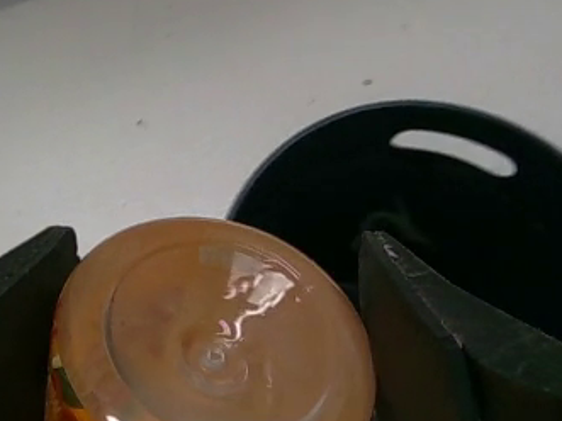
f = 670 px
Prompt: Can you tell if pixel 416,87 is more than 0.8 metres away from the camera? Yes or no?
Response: no

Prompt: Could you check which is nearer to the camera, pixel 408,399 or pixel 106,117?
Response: pixel 408,399

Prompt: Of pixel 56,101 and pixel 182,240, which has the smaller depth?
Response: pixel 182,240

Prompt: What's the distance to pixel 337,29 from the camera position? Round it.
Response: around 0.63 metres

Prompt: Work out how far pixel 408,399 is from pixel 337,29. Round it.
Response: around 0.56 metres

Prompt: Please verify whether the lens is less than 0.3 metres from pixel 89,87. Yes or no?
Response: no

